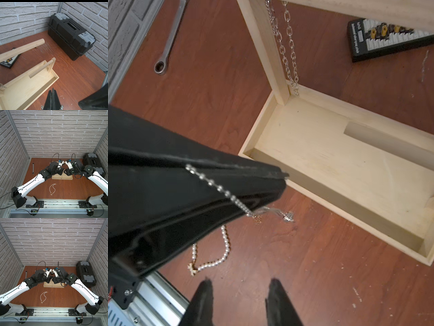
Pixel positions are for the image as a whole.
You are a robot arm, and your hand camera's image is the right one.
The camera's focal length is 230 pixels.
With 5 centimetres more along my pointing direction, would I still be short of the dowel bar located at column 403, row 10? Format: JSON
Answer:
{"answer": true}
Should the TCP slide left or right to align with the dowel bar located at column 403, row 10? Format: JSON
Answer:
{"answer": "right"}
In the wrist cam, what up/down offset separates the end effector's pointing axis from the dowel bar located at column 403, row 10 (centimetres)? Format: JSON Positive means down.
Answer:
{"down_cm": -11}
